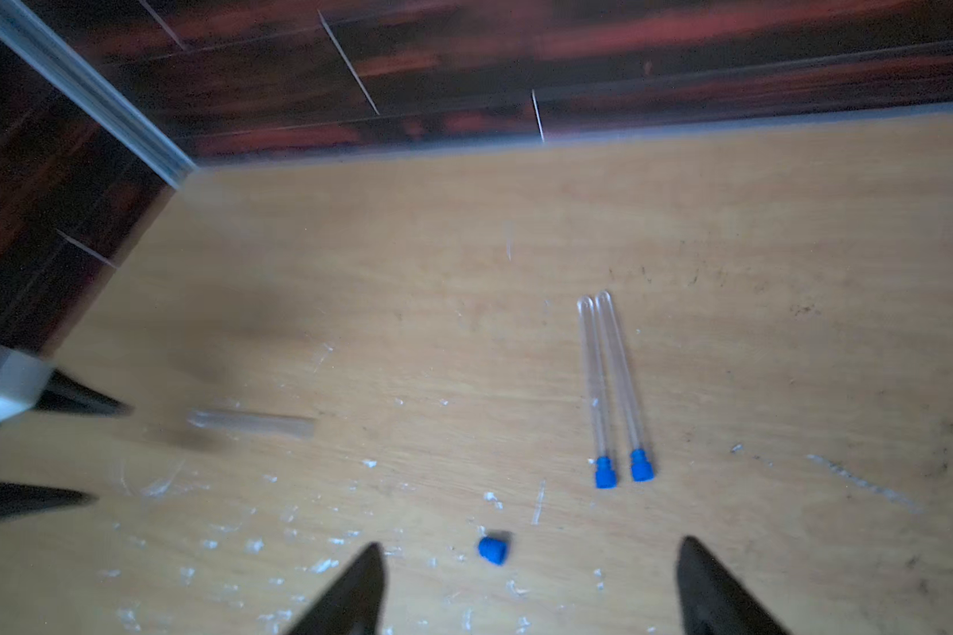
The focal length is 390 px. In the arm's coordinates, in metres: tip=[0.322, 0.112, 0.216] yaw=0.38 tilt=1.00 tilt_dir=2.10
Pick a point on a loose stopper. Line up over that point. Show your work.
Loose stopper: at (493, 549)
Going straight down, the gripper lands at: (590, 570)
Error right in the picture ≈ -0.071 m
Error up in the picture ≈ 0.012 m
Picture right, in the arm's axes = (cos(yaw), sin(yaw)) = (cos(0.38), sin(0.38)) = (0.929, 0.371)
Picture up, in the arm's axes = (-sin(yaw), cos(yaw)) = (-0.371, 0.929)
Move = error right × picture right + error up × picture up = -0.071 × (0.929, 0.371) + 0.012 × (-0.371, 0.929) = (-0.070, -0.015) m
New position = tip + move = (0.322, 0.112) + (-0.070, -0.015) = (0.252, 0.097) m
Length of the move = √((-0.070)² + (-0.015)²) = 0.072 m
Already lined up (within 0.02 m)? 0.072 ≥ 0.02, so no
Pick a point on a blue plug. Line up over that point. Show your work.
Blue plug: at (604, 473)
Going straight down, the gripper lands at: (590, 570)
Error right in the picture ≈ 0.015 m
Error up in the picture ≈ 0.062 m
Picture right, in the arm's axes = (cos(yaw), sin(yaw)) = (cos(0.38), sin(0.38)) = (0.929, 0.371)
Picture up, in the arm's axes = (-sin(yaw), cos(yaw)) = (-0.371, 0.929)
Move = error right × picture right + error up × picture up = 0.015 × (0.929, 0.371) + 0.062 × (-0.371, 0.929) = (-0.009, 0.063) m
New position = tip + move = (0.322, 0.112) + (-0.009, 0.063) = (0.313, 0.175) m
Length of the move = √((-0.009)² + 0.063²) = 0.064 m
Already lined up (within 0.02 m)? 0.064 ≥ 0.02, so no
